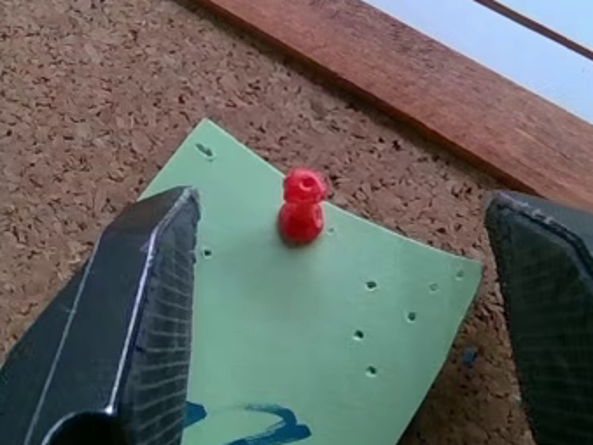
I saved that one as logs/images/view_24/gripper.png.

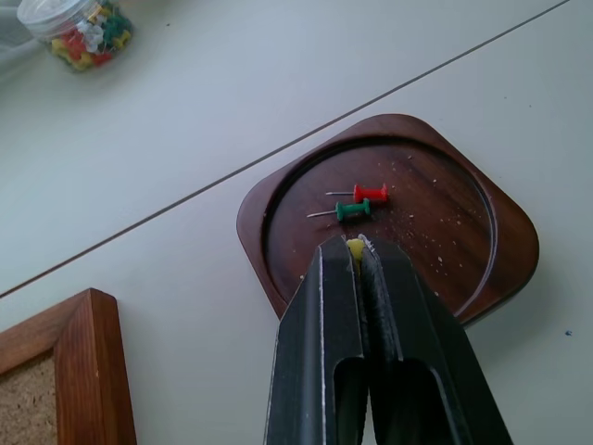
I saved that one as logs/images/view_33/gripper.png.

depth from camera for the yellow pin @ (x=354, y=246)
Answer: 0.088 m
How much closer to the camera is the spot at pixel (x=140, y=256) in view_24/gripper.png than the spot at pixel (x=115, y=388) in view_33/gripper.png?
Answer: 0.094 m
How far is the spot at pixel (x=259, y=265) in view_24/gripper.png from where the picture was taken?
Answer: 0.108 m
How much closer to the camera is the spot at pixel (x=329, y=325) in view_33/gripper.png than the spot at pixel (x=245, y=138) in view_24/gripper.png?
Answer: 0.057 m
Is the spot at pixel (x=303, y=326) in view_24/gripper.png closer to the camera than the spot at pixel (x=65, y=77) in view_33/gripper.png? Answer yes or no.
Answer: yes
